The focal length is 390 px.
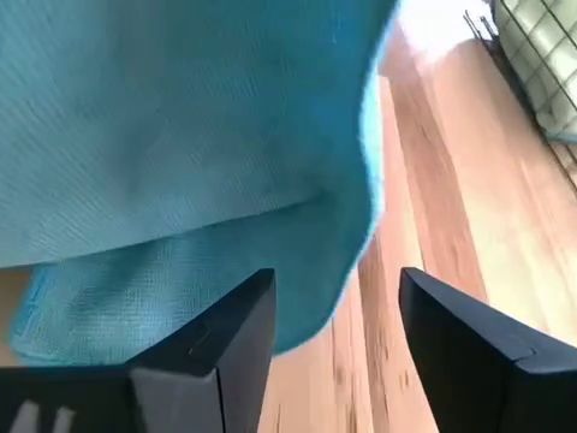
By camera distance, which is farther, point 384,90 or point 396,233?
point 384,90

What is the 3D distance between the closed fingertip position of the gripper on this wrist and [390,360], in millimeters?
109

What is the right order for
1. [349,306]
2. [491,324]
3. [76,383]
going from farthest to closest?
[349,306] > [491,324] > [76,383]

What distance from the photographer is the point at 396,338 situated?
0.665 feet

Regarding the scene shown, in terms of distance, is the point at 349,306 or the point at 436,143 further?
the point at 436,143

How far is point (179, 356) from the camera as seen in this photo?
0.200 feet

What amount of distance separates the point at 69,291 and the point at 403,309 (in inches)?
5.09

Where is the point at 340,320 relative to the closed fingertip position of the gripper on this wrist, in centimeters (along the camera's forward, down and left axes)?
(8.9, 3.4, -1.2)

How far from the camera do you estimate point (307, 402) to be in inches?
6.85

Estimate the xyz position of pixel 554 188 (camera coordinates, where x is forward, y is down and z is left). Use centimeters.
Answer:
(31.2, -2.3, -22.1)

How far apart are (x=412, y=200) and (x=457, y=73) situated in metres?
0.165

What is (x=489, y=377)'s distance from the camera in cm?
6.2

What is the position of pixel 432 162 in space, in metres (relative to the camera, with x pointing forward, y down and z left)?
(0.277, -0.039, -0.104)

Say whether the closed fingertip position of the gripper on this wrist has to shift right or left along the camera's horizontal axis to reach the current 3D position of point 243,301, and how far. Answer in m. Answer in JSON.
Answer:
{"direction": "left", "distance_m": 0.024}

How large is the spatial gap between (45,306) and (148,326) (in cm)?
4.0

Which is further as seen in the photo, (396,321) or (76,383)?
(396,321)

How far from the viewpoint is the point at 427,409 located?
0.190m

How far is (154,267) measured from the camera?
165 millimetres

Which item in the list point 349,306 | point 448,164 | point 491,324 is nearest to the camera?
point 491,324

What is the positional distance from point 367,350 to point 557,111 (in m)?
0.300

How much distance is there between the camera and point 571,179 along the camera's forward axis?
1.070 feet

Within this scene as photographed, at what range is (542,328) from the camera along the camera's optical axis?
238 millimetres

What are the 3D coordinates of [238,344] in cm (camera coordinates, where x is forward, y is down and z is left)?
(6.8, 2.2, 0.9)

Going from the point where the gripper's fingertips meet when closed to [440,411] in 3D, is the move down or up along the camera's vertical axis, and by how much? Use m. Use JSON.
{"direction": "down", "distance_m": 0.022}

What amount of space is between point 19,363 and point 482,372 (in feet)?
0.528

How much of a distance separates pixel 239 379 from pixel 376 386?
13.9 centimetres

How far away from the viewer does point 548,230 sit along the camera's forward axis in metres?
0.285
